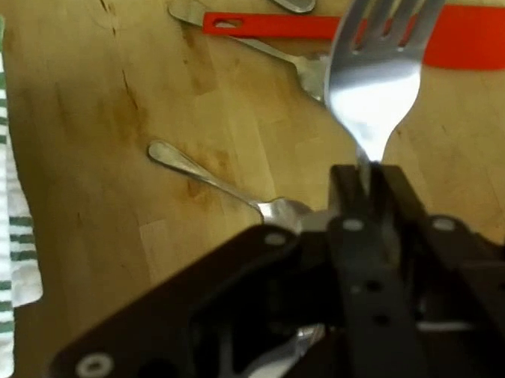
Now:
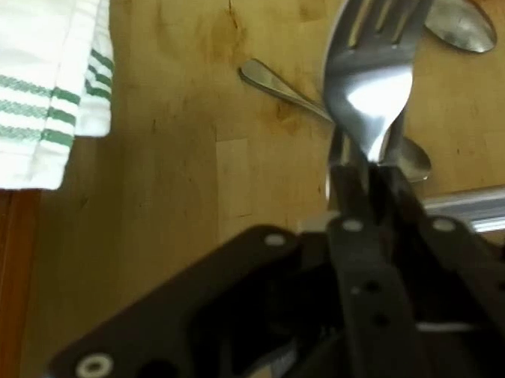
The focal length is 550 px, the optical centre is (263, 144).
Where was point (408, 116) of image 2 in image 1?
[302, 178]
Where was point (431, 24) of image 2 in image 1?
[312, 87]
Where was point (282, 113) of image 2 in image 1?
[193, 190]
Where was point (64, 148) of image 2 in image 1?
[9, 334]
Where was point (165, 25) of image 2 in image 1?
[68, 113]
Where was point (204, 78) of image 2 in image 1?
[116, 164]
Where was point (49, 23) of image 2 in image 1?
out of view
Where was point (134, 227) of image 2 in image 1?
[81, 317]
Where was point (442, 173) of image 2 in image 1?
hidden
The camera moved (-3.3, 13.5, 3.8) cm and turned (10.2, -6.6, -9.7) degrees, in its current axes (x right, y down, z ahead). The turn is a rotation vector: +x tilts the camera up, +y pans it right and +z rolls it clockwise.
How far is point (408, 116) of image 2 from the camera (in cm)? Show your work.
Same point in image 1: (302, 178)
Lens distortion: small
Without the rotation = (302, 178) rotated by (-10.2, 6.6, 9.7) degrees = (353, 291)
Parallax in y = 291 - 116 = 175 px
Pixels from centre = 291 - 144 = 147 px
Depth = (focal length * move down - pixels from centre * move ahead) / parallax = (550 * 13.5 - 147 * 3.8) / 175 = (7425 - 558.6) / 175 = 6866.4 / 175 = 39.2 cm
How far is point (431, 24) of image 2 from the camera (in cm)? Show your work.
Same point in image 1: (312, 87)
Lens distortion: small
Without the rotation = (312, 87) rotated by (-10.2, 6.6, 9.7) degrees = (377, 199)
Parallax in y = 199 - 24 = 175 px
Pixels from centre = 199 - 144 = 55 px
Depth = (focal length * move down - pixels from centre * move ahead) / parallax = (550 * 13.5 - 55 * 3.8) / 175 = (7425 - 209) / 175 = 7216 / 175 = 41.2 cm
